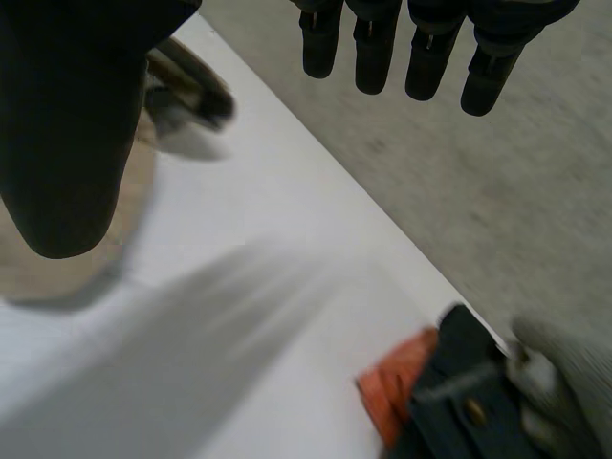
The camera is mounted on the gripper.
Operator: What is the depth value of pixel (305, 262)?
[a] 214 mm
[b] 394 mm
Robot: b
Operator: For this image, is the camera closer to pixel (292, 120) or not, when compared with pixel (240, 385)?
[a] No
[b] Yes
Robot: a
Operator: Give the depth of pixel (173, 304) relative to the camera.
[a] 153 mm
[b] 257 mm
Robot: b
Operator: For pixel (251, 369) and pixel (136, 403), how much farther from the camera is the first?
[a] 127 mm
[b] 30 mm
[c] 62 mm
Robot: c
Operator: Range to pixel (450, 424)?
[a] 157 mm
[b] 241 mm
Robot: b
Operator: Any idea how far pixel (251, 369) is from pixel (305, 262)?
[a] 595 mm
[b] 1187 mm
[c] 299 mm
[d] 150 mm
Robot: d
